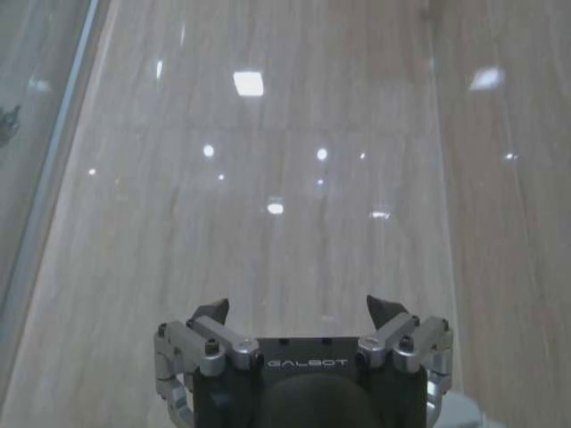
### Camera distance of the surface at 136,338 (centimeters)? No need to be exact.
71 centimeters

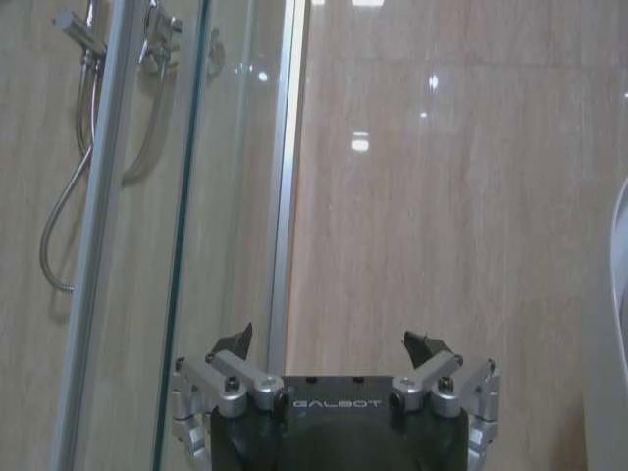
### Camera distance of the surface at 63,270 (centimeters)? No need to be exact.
56 centimeters

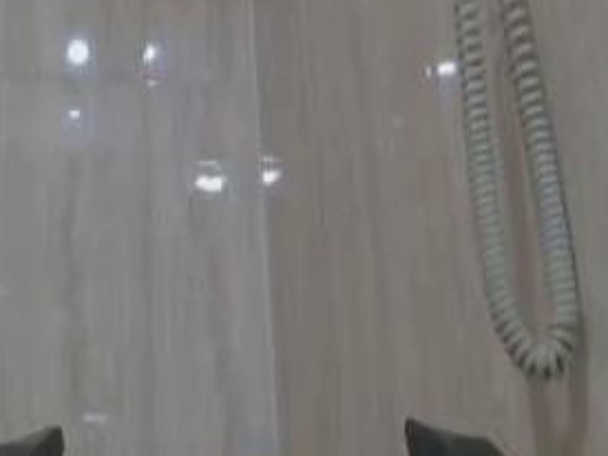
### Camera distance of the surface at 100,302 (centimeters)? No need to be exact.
84 centimeters

